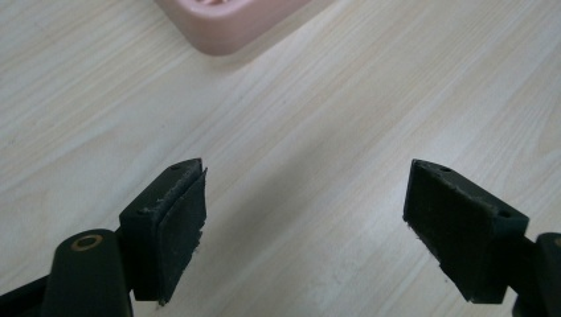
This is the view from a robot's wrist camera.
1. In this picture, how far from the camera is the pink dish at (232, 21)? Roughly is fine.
about 6 in
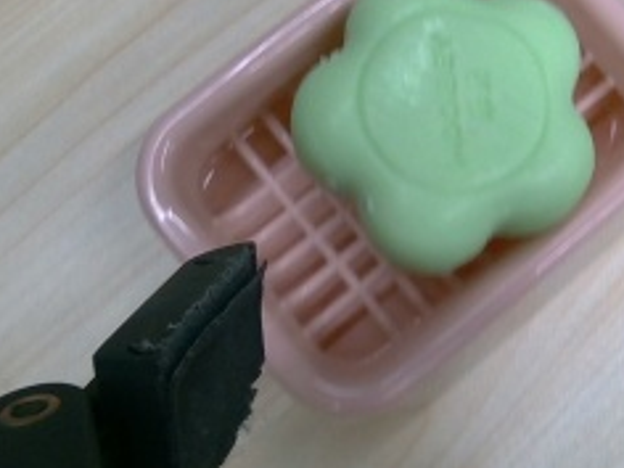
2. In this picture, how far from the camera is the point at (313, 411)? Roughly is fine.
about 6 in
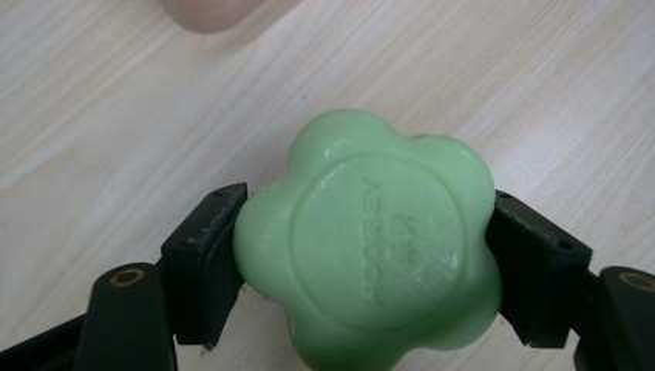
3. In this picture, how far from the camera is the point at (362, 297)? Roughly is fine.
about 3 in
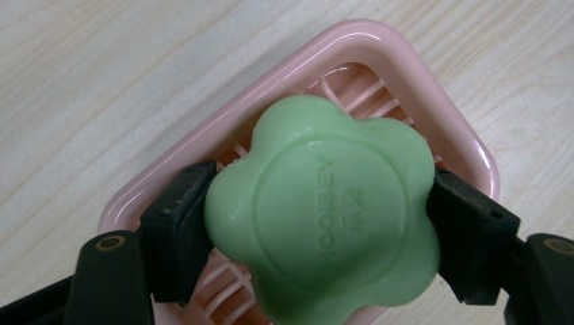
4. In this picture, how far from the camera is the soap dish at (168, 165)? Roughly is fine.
about 4 in
